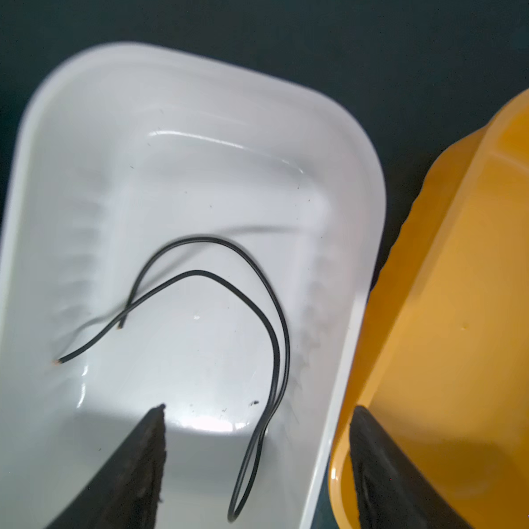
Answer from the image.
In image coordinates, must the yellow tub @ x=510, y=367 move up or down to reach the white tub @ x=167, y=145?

Up.

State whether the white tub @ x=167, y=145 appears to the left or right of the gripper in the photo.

Left.

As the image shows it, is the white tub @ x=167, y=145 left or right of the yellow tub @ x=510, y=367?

Left.

